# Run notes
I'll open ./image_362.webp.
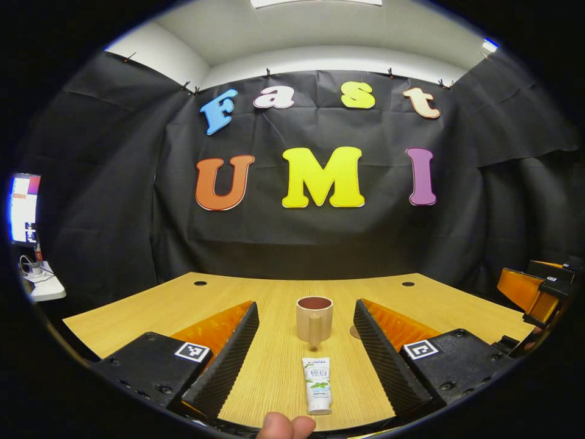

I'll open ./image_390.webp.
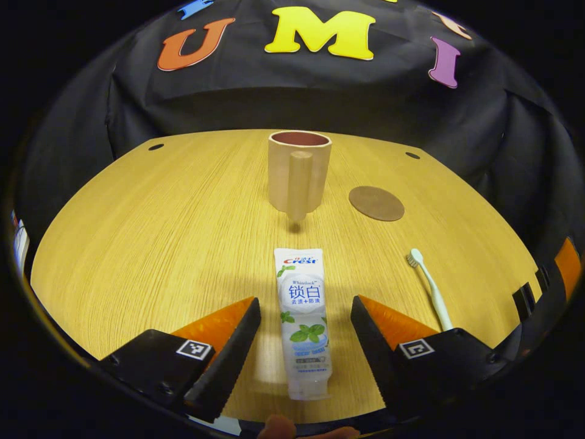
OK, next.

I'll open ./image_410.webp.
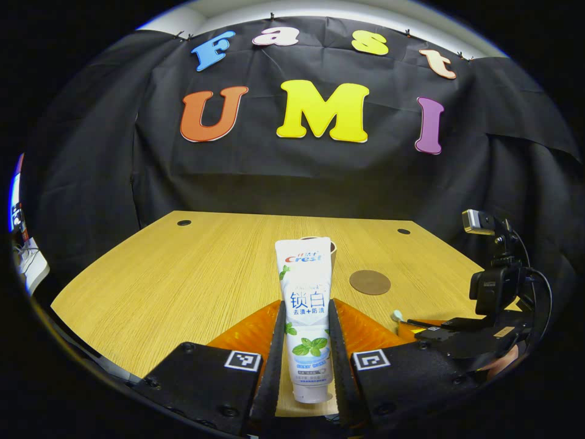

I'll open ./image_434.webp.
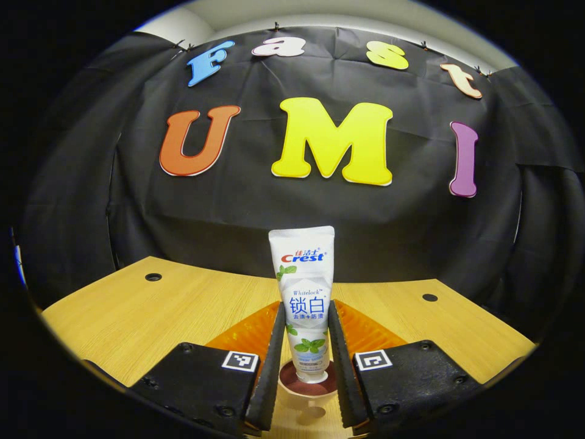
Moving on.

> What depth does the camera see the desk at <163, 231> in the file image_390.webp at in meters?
Estimated at 0.201 m.
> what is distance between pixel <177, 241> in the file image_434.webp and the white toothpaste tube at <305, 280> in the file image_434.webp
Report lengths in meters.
Estimated: 0.586 m.
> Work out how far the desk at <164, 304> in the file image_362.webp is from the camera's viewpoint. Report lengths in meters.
0.408 m from the camera.
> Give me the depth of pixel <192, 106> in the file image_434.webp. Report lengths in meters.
It's about 0.505 m away.
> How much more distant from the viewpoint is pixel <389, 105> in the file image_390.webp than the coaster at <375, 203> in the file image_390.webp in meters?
0.223 m farther.
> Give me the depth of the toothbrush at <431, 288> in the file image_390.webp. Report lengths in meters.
The toothbrush at <431, 288> in the file image_390.webp sits about 0.152 m away.
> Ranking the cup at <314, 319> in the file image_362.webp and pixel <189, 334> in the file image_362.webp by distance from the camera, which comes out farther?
The cup at <314, 319> in the file image_362.webp is further away.
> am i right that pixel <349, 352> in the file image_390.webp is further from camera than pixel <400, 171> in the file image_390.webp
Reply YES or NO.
NO
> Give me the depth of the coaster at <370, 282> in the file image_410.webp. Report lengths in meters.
The camera is 0.353 m from the coaster at <370, 282> in the file image_410.webp.
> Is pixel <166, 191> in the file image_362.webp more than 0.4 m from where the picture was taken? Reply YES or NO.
YES
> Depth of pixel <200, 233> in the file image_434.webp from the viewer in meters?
About 0.550 m.
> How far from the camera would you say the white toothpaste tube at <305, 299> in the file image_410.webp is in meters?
0.123 m, roughly.
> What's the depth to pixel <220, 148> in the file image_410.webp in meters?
0.660 m.
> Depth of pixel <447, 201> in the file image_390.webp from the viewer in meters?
I'd estimate 0.295 m.
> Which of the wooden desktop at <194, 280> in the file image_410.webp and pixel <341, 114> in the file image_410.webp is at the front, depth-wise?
The wooden desktop at <194, 280> in the file image_410.webp.
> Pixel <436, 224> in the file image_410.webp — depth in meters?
The depth is 0.701 m.
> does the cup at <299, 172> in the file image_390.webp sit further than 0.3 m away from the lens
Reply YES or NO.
NO
